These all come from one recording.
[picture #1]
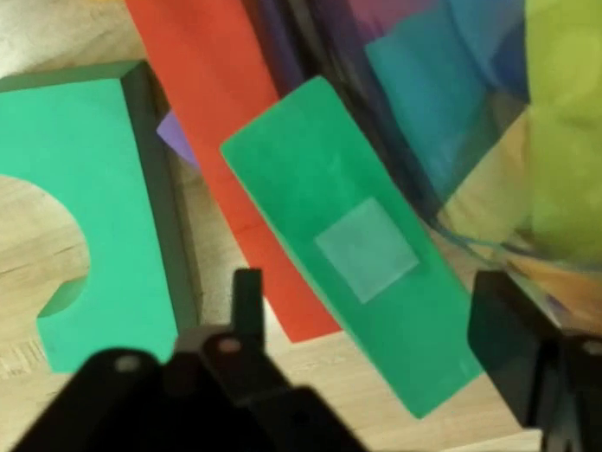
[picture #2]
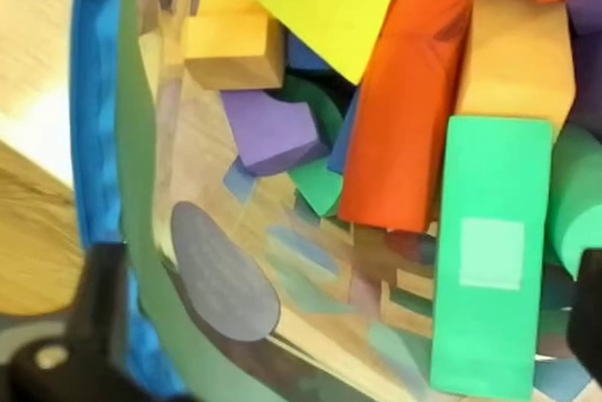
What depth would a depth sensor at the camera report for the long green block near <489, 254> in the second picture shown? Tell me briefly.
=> Maybe 30.3 centimetres.
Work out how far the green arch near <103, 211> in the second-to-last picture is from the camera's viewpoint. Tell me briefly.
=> 29.4 centimetres or so.
